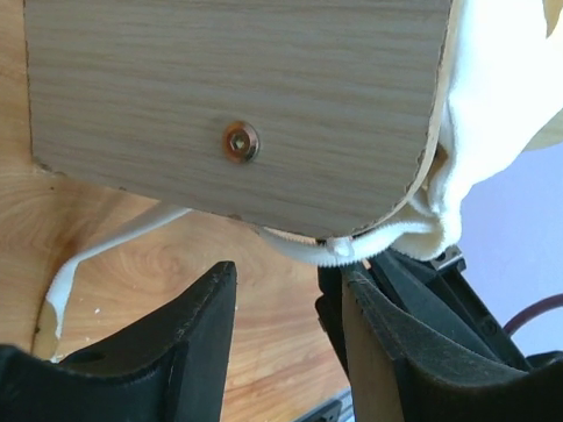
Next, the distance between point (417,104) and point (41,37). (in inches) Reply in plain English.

The actual distance between point (417,104) and point (41,37) is close to 5.4 in.

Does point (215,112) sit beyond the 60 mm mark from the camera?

Yes

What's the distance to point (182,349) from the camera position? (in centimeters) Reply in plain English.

In this image, the depth of point (182,349) is roughly 8.1 cm.

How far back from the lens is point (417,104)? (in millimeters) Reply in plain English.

The range from the camera to point (417,104) is 108 mm.

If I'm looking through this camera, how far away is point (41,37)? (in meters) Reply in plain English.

In camera coordinates, point (41,37) has a depth of 0.166 m.

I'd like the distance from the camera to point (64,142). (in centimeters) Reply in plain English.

The distance from the camera to point (64,142) is 17.0 cm.

